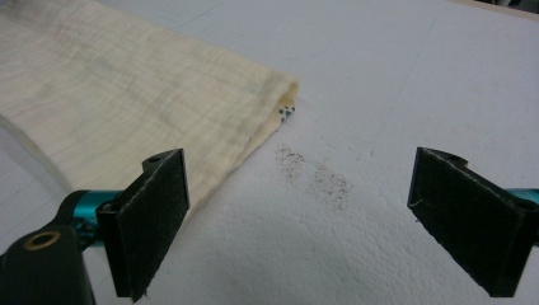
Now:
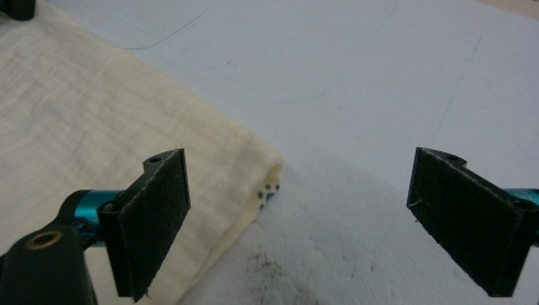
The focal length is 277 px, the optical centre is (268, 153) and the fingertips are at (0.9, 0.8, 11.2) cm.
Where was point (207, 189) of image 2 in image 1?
[241, 105]
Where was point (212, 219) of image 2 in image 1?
[245, 127]
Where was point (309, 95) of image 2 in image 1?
[309, 54]
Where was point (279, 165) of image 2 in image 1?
[296, 85]
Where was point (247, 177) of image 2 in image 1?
[273, 92]
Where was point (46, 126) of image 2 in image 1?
[100, 75]
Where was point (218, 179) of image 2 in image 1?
[249, 99]
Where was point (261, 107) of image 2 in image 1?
[272, 62]
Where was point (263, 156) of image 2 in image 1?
[285, 76]
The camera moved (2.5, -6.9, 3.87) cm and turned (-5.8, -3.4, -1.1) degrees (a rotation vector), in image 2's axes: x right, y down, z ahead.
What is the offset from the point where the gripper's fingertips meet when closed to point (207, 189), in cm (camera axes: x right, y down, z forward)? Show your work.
Same point in image 1: (241, 105)
Lens distortion: small
Without the rotation = (241, 105) rotated by (5.8, 3.4, 1.1) degrees = (258, 75)
Parallax in y = 75 − 189 = -114 px
Pixels from centre = 75 − 153 = -78 px
Depth = (focal length × move down − pixels from centre × move ahead) / parallax = (277 × (-6.9) − (-78) × 3.87) / (-114) = (-1911.3 − (-301.86)) / (-114) = -1609.44 / (-114) = 14.1 cm
Right of the camera = (x − centre x) × depth / focal length = (207 − 268) × 14.1 / 277 = -3.1 cm
Down from the camera = (y − centre y) × depth / focal length = (189 − 153) × 14.1 / 277 = 1.8 cm
From the fingertips = (right, down, depth) − fingertips = (-3.1, 1.8, 14.1) − (0.9, 0.8, 11.2) = (-4.0, 1.0, 2.9) cm
Would the fingertips close on that exact spot? no
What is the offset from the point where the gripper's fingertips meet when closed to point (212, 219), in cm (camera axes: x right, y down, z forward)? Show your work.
Same point in image 1: (245, 127)
Lens distortion: small
Without the rotation = (245, 127) rotated by (5.8, 3.4, 1.1) degrees = (262, 98)
Parallax in y = 98 − 219 = -121 px
Pixels from centre = 98 − 153 = -55 px
Depth = (focal length × move down − pixels from centre × move ahead) / parallax = (277 × (-6.9) − (-55) × 3.87) / (-121) = (-1911.3 − (-212.85)) / (-121) = -1698.45 / (-121) = 14.0 cm
Right of the camera = (x − centre x) × depth / focal length = (212 − 268) × 14.0 / 277 = -2.8 cm
Down from the camera = (y − centre y) × depth / focal length = (219 − 153) × 14.0 / 277 = 3.3 cm
From the fingertips = (right, down, depth) − fingertips = (-2.8, 3.3, 14.0) − (0.9, 0.8, 11.2) = (-3.7, 2.5, 2.8) cm
Would the fingertips close on that exact spot? no
